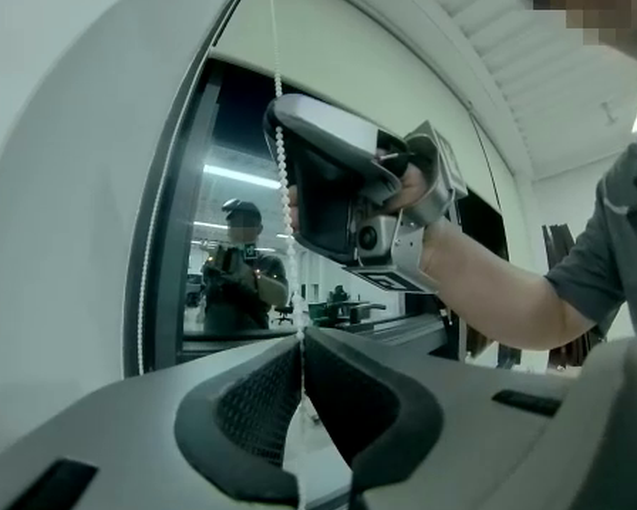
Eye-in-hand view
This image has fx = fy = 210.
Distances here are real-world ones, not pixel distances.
The distance of pixel x=489, y=139 from pixel x=495, y=172 is about 0.527 m.
The range from the camera to pixel x=182, y=171 is 0.287 m.
The depth of pixel x=489, y=139 is 1.493 m.
In camera coordinates, pixel x=246, y=380 has a depth of 0.066 m.
A straight line from pixel x=407, y=155 to pixel x=182, y=171 would be 0.321 m long.
From the camera's viewpoint, the closer of pixel x=407, y=155 and pixel x=351, y=95 is pixel x=407, y=155.
Of pixel x=495, y=172 and pixel x=391, y=115, the more distant from the viewpoint is pixel x=495, y=172.
